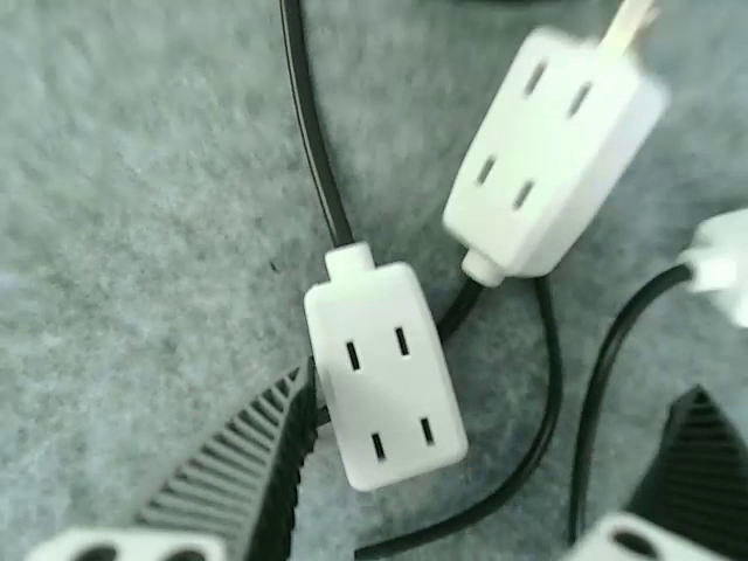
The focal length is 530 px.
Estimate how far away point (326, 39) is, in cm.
12.6
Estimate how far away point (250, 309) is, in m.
0.131
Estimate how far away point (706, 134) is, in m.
0.132
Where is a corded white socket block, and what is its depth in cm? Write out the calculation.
Pixel: (386, 382)
Edges: (320, 379), (440, 345)
Size in the image = √((440 - 320)² + (379 - 345)²) = 125 px
Real size ≈ 2.7 cm
Depth = focal length × real size / size in the image = 530 × 2.7 / 125 = 11.4 cm
